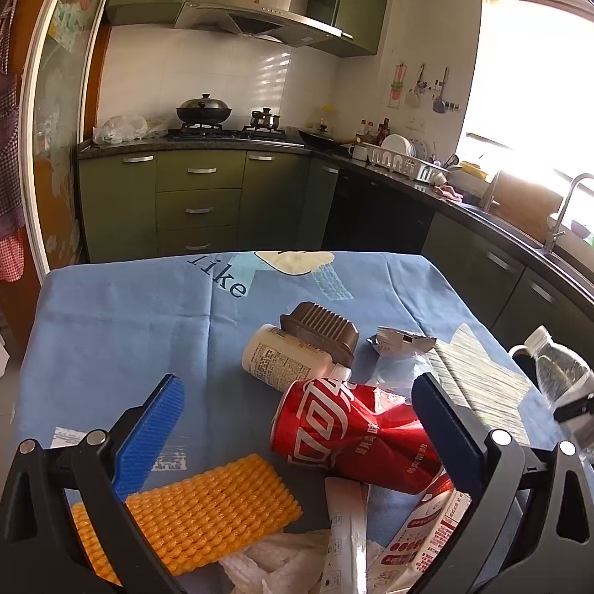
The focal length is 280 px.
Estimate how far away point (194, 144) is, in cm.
115.1
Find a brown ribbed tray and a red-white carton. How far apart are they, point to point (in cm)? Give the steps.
Brown ribbed tray: at (320, 327), depth ≈ 22.1 cm
Red-white carton: at (425, 526), depth ≈ 11.9 cm
Difference across the image ≈ 13.5 cm
Depth difference = 22.1 - 11.9 = 10.2 cm
Distance = sqrt(difference across the image^2 + depth difference^2) = sqrt(13.5^2 + 10.2^2) = 16.9 cm
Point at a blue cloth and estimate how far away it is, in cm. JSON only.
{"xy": [114, 329], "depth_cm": 24.3}
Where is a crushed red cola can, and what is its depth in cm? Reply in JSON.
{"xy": [356, 430], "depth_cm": 14.1}
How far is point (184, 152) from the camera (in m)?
1.15
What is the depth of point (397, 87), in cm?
135.2
